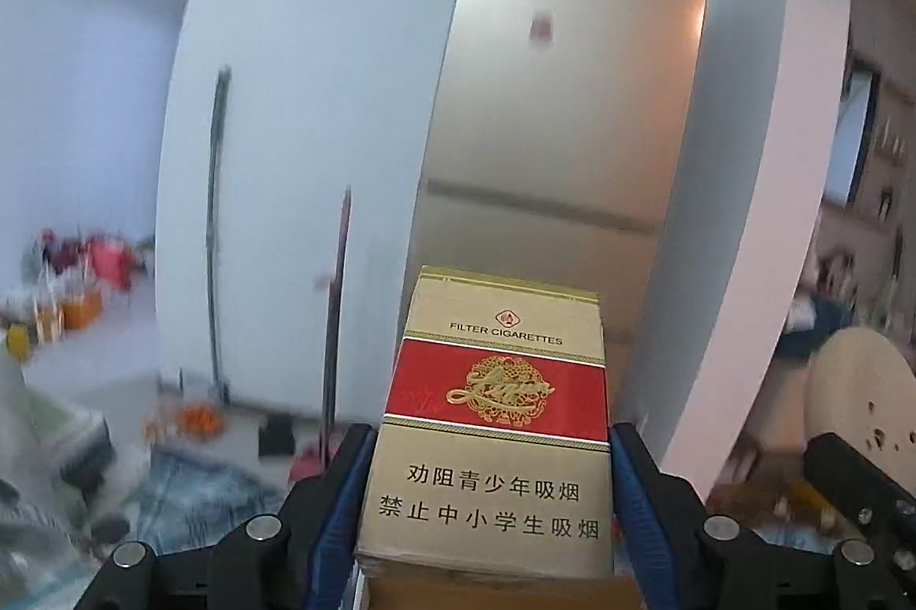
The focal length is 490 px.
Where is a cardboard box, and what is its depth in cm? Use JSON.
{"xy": [490, 473], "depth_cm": 9.8}
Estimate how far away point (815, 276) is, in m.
1.158
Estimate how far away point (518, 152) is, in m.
0.917
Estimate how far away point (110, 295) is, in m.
2.069
